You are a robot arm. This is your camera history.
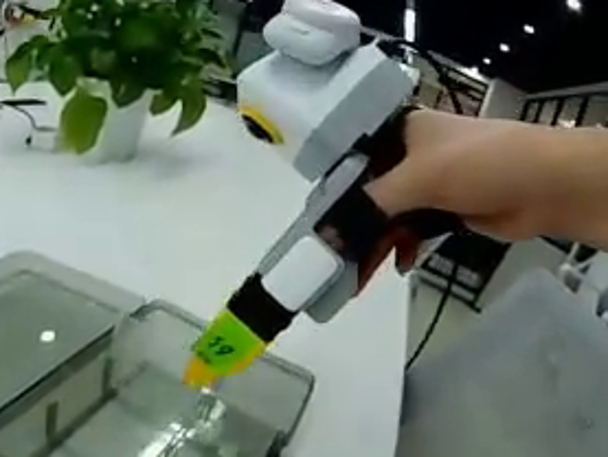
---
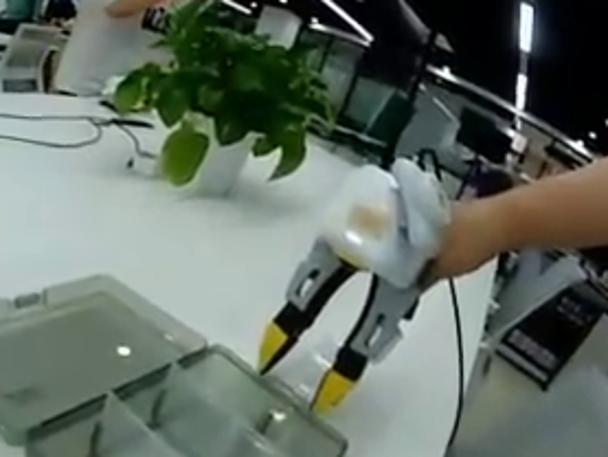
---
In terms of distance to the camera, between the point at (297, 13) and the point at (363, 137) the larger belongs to the point at (297, 13).
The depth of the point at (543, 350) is 275.0 cm.
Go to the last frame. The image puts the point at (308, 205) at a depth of 97.7 cm.
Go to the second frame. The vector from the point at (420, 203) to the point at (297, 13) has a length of 571.7 cm.
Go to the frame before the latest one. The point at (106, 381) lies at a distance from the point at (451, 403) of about 25.4 cm.
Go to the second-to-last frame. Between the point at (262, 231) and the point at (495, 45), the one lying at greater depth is the point at (495, 45).
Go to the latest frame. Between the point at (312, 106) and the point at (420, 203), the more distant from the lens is the point at (312, 106).
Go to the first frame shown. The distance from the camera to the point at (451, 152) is 20.2 cm.
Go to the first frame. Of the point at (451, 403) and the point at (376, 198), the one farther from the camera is the point at (451, 403).
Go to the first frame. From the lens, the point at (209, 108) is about 169.1 cm away.
